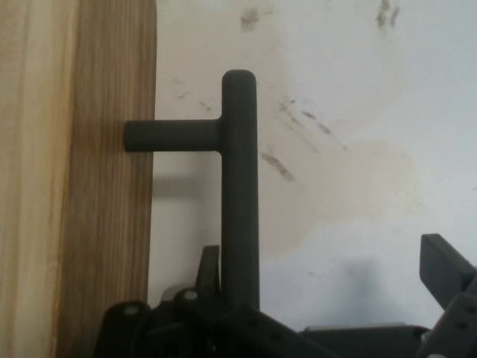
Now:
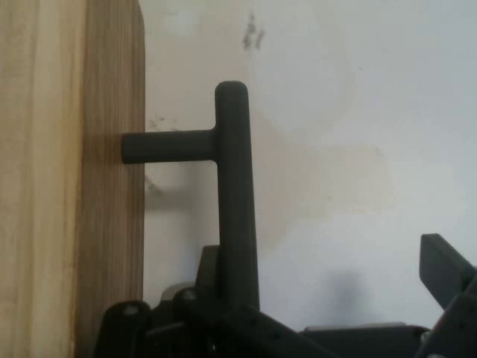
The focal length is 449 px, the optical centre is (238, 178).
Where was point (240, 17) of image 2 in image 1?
out of view
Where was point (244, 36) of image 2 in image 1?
[377, 14]
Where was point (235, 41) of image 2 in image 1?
[367, 19]
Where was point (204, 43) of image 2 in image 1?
[335, 22]
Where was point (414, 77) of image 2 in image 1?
out of view
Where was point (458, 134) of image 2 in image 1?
out of view
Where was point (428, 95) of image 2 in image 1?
out of view
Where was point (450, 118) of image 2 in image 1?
out of view
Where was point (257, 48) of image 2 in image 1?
[391, 26]
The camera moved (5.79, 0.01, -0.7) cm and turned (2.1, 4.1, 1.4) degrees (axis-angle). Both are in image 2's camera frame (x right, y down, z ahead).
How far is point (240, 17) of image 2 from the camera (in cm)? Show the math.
In image 1: out of view, so can't triangulate
Depth by eye ≈ 29.3 cm
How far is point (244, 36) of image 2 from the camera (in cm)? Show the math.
In image 1: (377, 14)
Lens distortion: small
With the camera's turn undone = (377, 14) rotated by (-2.1, -4.1, -1.4) degrees = (337, 32)
Shift in x = 337 − 244 = 93 px
Pixels from centre = 337 − 238 = 99 px
Depth = (focal length × move right − pixels from centre × move ahead) / shift = (449 × 5.79 − 99 × (-0.7)) / 93 = (2599.71 − (-69.3)) / 93 = 2669.01 / 93 = 28.7 cm
